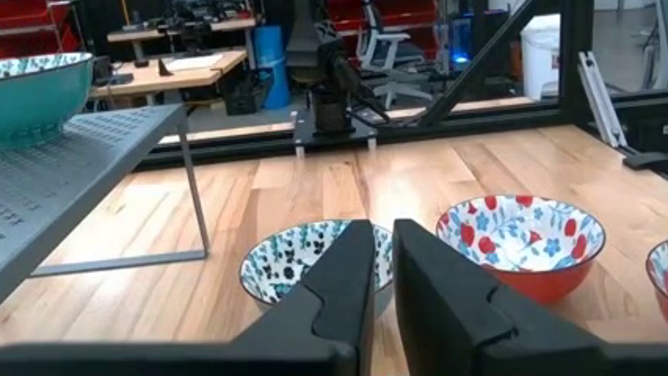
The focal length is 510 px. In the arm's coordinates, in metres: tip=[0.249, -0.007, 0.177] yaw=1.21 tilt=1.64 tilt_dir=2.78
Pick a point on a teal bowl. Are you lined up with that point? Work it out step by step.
Teal bowl: at (7, 101)
Going straight down, the gripper lands: below the image
Error right in the image ≈ -0.232 m
Error up in the image ≈ 0.232 m
Image right, in the arm's axes = (cos(yaw), sin(yaw)) = (cos(1.21), sin(1.21)) = (0.353, 0.936)
Image up, in the arm's axes = (-sin(yaw), cos(yaw)) = (-0.936, 0.353)
Move = error right × image right + error up × image up = -0.232 × (0.353, 0.936) + 0.232 × (-0.936, 0.353) = (-0.299, -0.135) m
Target = tip + move = (0.249, -0.007) + (-0.299, -0.135) = (-0.050, -0.142) m
Length of the move = √((-0.299)² + (-0.135)²) = 0.328 m
Lined up (within 0.02 m)? 0.328 ≥ 0.02, so no
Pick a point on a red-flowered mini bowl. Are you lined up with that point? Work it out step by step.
Red-flowered mini bowl: at (529, 237)
Going straight down, the gripper lands: below the image
Error right in the image ≈ 0.136 m
Error up in the image ≈ 0.291 m
Image right, in the arm's axes = (cos(yaw), sin(yaw)) = (cos(1.21), sin(1.21)) = (0.353, 0.936)
Image up, in the arm's axes = (-sin(yaw), cos(yaw)) = (-0.936, 0.353)
Move = error right × image right + error up × image up = 0.136 × (0.353, 0.936) + 0.291 × (-0.936, 0.353) = (-0.224, 0.230) m
Target = tip + move = (0.249, -0.007) + (-0.224, 0.230) = (0.025, 0.223) m
Length of the move = √((-0.224)² + 0.230²) = 0.321 m
Lined up (within 0.02 m)? 0.321 ≥ 0.02, so no
